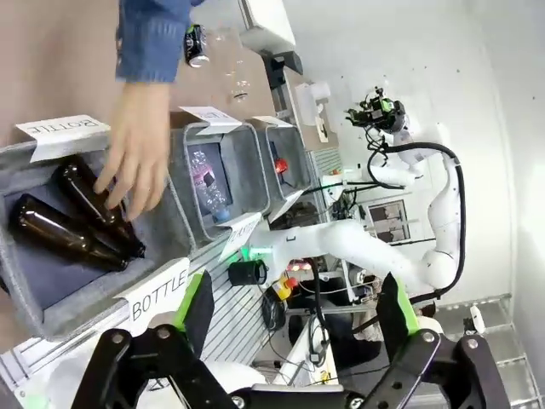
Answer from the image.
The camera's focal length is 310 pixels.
Who's closer to the camera, the BOTTLE basket at [59, 303] or the surface at [487, 187]? Use a full sentence. Of the BOTTLE basket at [59, 303] and the surface at [487, 187], the one in front from the camera's view is the BOTTLE basket at [59, 303].
From the camera, how far is the surface at [247, 62]? Answer in millimeters. A rough figure will do. Use a full sentence. Looking through the camera, the surface at [247, 62] is about 1019 mm away.
Has the surface at [222, 58] got more than 400 mm of space between it and the camera? True or false? true
Checking: how far is the surface at [111, 239] from my camera right now? Answer in millimeters. A rough figure will do. Use a full sentence. Seen from the camera, the surface at [111, 239] lies at a depth of 417 mm.
Pick the nearer of the surface at [444, 299] and the surface at [82, 40]. Use a full sentence. Of the surface at [82, 40] and the surface at [444, 299], the one nearer the lens is the surface at [82, 40].
I want to know how far the surface at [409, 206] is from the camera. Answer in millimeters. A rough figure will do. Tell me briefly. The surface at [409, 206] sits 3178 mm from the camera.
